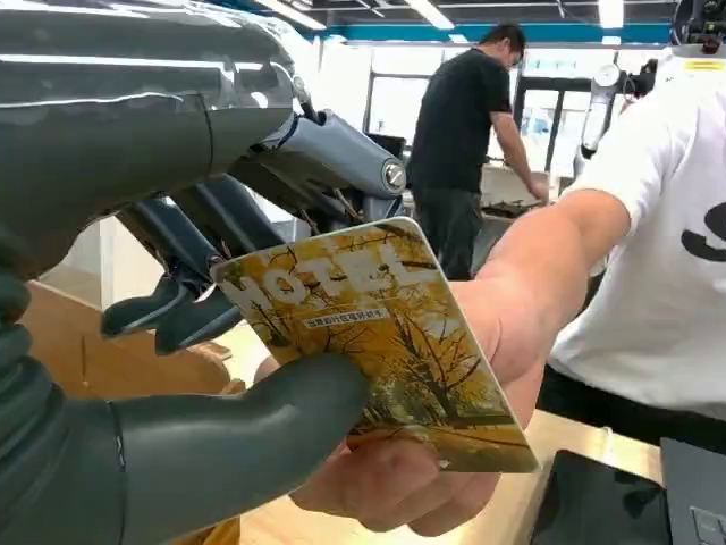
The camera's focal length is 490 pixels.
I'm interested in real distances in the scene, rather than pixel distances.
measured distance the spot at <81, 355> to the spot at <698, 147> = 0.559 m
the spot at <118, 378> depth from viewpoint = 0.242 m
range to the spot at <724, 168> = 0.472 m
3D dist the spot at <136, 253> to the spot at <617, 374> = 0.565 m
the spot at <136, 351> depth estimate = 0.235 m
